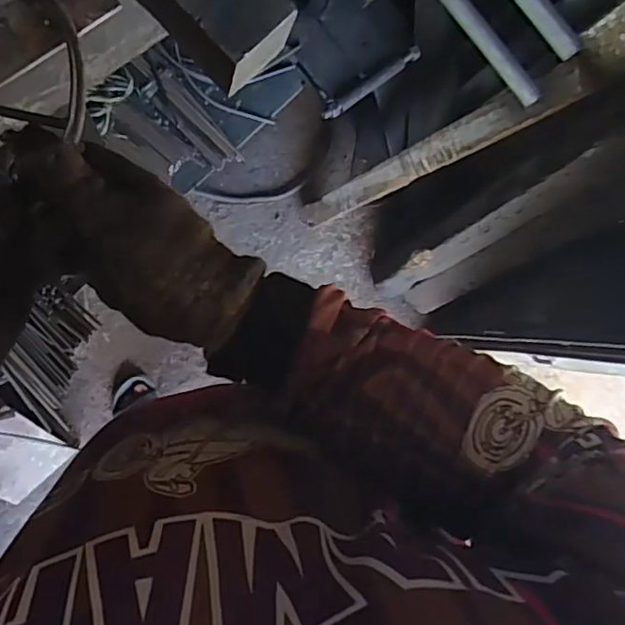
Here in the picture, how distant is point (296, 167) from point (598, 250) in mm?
640

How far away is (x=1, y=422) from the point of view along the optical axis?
3.196 feet

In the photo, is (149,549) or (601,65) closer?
(149,549)

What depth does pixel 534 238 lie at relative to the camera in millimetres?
1101

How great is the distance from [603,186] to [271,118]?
551mm

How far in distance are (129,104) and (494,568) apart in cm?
81.4

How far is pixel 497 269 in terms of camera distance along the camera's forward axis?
1.180 metres

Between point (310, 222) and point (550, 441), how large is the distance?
1046 mm

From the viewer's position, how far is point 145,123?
0.864m

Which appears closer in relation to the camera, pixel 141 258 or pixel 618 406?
pixel 141 258

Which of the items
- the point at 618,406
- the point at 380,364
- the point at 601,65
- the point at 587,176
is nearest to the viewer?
the point at 380,364

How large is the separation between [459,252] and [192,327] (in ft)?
2.935

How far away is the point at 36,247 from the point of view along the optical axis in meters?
0.292

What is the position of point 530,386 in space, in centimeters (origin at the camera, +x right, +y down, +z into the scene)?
(11.7, 3.9, 33.1)

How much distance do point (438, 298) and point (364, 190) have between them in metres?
0.296

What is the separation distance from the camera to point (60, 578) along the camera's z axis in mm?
240

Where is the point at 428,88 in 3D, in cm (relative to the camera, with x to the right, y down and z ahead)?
(23.0, -45.1, 116.9)

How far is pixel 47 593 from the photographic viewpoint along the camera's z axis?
0.234 metres

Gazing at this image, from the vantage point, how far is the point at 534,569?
0.248 meters

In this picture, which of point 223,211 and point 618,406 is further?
point 618,406

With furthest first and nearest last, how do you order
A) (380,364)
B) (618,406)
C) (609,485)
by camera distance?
(618,406) > (380,364) > (609,485)

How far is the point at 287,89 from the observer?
3.078 feet

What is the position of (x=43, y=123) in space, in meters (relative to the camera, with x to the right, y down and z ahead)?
(-0.157, -0.110, 0.321)
